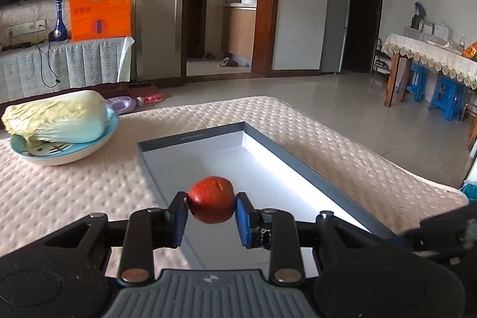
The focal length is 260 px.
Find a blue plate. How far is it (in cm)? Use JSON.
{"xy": [46, 148], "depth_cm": 37.5}
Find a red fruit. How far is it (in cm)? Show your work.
Location: (211, 198)
Endpoints: (205, 178), (217, 223)
Size in pixels = √((217 − 205)² + (223 − 178)²) = 47 px
Real size ≈ 2.7 cm
Depth = focal length × real size ÷ size in pixels = 260 × 2.7 ÷ 47 = 14.9 cm
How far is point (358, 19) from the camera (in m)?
3.31
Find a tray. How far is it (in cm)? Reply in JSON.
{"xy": [236, 153], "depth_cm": 39.5}
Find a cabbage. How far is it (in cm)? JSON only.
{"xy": [75, 117], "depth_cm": 35.6}
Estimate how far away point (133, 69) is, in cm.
197.2
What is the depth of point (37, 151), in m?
0.37
